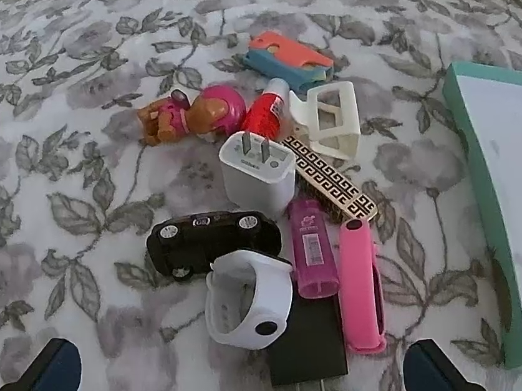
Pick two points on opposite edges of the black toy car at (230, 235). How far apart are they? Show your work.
Real size: about 7.2 cm
Endpoints: (150, 257), (275, 223)
Size in pixels = sqrt((275 - 150)^2 + (257 - 223)^2) = 130 px
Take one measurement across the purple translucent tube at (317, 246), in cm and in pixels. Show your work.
Real size: about 1.9 cm
Endpoints: (293, 250), (331, 244)
Size in pixels = sqrt((331 - 293)^2 + (250 - 244)^2) = 38 px
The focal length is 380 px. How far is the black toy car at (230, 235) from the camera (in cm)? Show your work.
Distance = focal length * real size / size in pixels = 380 * 7.2 / 130 = 21.0 cm
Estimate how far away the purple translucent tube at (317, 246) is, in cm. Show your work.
Distance = focal length * real size / size in pixels = 380 * 1.9 / 38 = 19.0 cm
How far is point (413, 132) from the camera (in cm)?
25.8
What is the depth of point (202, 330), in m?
0.210
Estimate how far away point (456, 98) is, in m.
0.247
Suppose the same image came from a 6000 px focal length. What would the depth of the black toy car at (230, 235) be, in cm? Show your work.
Distance = focal length * real size / size in pixels = 6000 * 7.2 / 130 = 332.3 cm
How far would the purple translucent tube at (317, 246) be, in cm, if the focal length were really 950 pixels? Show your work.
Distance = focal length * real size / size in pixels = 950 * 1.9 / 38 = 47.5 cm
